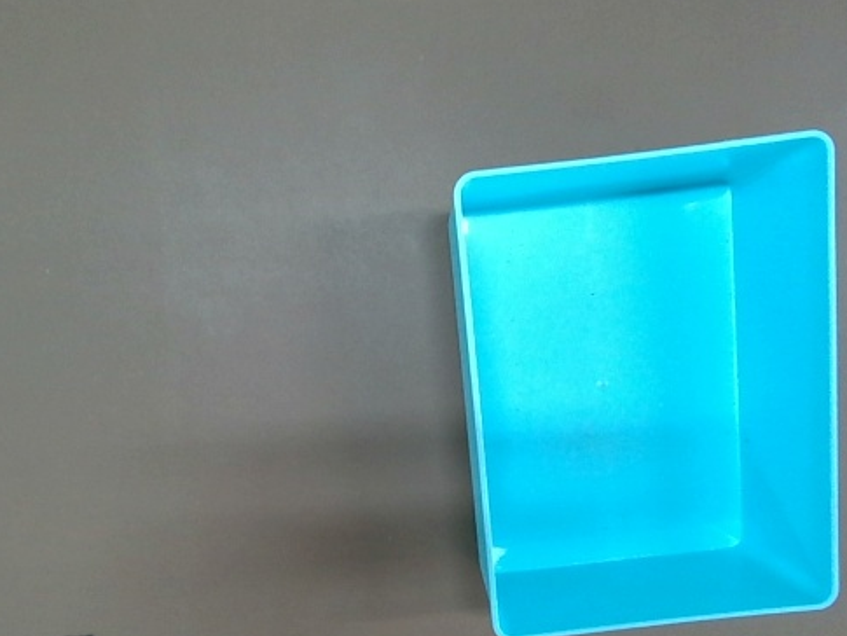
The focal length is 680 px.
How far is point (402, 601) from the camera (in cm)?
57.0
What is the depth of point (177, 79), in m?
0.516
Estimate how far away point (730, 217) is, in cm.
52.3
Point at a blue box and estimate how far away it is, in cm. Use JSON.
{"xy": [647, 296], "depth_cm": 53.3}
